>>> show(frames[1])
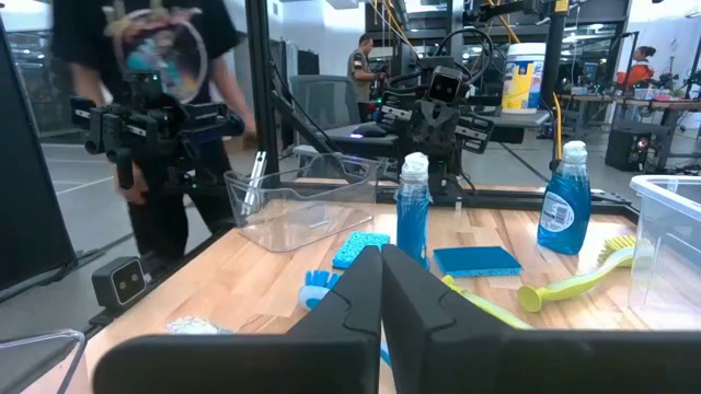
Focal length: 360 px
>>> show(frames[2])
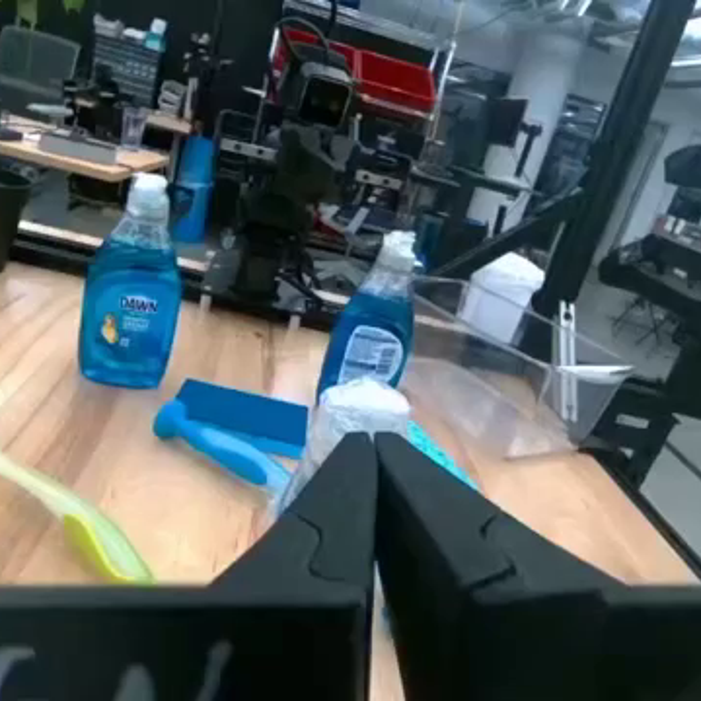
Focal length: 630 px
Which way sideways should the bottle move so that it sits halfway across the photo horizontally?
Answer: right
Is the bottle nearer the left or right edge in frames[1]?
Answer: right
